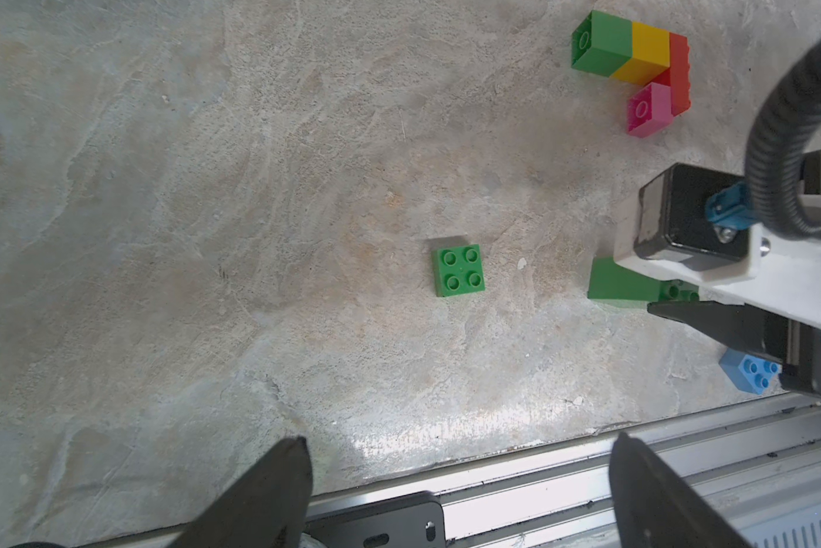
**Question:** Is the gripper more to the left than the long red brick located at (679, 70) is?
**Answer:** Yes

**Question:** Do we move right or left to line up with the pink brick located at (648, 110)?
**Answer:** Right

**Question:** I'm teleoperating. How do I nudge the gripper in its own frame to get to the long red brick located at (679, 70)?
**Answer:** Right by 188 mm, then up by 51 mm, then forward by 296 mm

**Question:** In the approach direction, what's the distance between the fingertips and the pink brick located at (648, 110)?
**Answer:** 275 mm

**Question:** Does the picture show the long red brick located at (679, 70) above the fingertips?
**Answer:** Yes

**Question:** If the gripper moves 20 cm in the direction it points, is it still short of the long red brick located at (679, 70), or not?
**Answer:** Yes

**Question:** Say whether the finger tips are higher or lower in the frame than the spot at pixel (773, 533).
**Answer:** Higher

